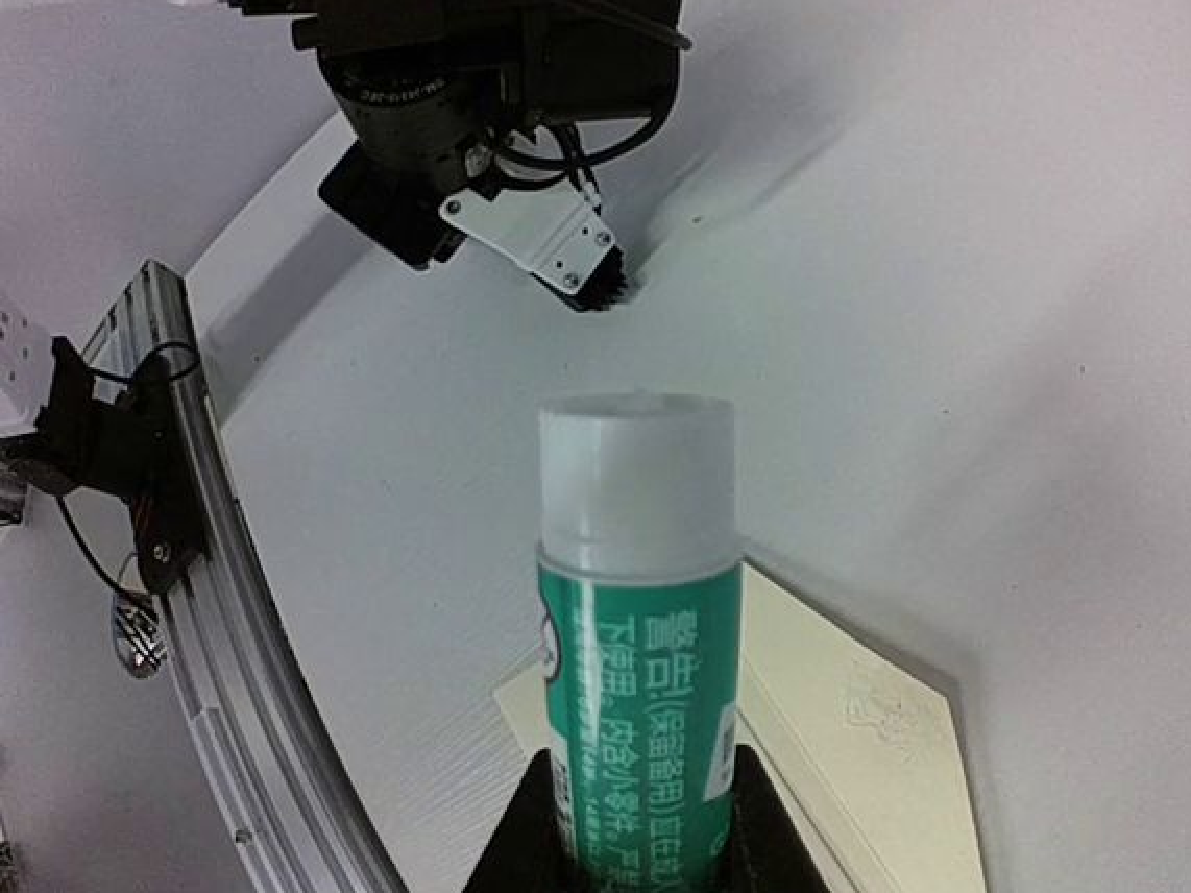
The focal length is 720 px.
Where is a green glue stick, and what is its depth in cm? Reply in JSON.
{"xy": [641, 549], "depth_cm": 6.3}
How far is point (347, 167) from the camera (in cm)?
29.5
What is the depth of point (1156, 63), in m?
0.296
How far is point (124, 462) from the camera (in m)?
0.404
